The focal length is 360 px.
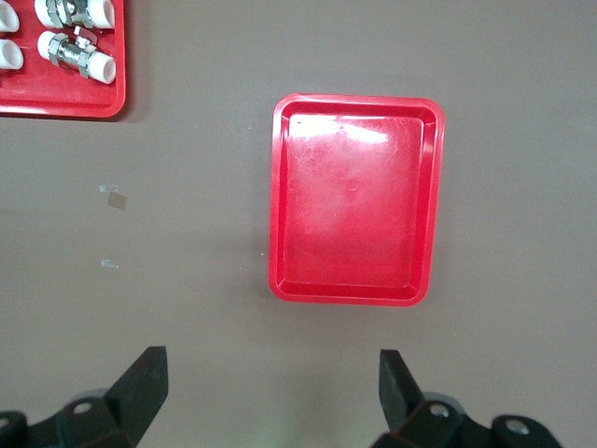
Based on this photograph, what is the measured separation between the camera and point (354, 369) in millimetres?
649

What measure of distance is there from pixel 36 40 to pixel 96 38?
10.4 centimetres

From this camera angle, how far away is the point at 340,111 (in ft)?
1.88

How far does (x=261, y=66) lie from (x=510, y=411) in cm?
74.6

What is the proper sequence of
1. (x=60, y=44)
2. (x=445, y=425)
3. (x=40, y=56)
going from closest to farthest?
(x=445, y=425) < (x=60, y=44) < (x=40, y=56)

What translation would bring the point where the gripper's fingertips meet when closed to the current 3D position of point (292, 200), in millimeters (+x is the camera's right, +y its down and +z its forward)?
(-3, -102, 441)

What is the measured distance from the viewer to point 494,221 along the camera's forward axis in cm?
60.1

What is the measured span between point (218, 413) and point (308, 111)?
56.5 cm

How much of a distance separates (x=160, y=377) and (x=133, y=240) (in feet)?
1.75

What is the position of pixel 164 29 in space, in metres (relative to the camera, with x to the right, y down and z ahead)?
(-0.216, -0.311, 0.568)

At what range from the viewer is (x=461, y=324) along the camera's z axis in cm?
63.0

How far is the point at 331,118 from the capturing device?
0.58 m

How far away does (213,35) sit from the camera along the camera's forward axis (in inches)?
22.34

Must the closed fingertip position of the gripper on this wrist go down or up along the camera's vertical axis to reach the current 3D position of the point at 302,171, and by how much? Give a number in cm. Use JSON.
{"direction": "up", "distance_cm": 14.9}

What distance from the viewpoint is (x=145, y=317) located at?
64.5cm

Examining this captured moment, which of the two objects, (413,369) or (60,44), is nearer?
(60,44)

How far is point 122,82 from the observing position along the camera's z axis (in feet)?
1.83

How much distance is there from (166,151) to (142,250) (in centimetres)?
17.7

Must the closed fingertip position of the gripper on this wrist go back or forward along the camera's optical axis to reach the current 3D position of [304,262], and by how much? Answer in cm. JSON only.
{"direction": "forward", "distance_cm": 45.7}

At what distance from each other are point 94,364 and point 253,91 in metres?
0.57

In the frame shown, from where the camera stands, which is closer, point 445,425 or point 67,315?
point 445,425

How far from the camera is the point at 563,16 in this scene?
1.801 feet

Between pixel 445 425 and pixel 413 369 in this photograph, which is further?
pixel 413 369

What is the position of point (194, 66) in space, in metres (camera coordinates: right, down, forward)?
(-0.171, -0.254, 0.576)

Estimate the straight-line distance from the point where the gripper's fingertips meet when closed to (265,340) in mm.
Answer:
506

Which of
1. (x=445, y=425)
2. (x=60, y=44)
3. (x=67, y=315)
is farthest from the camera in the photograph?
(x=67, y=315)

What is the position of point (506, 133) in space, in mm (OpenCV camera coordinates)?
(333, -149, 578)
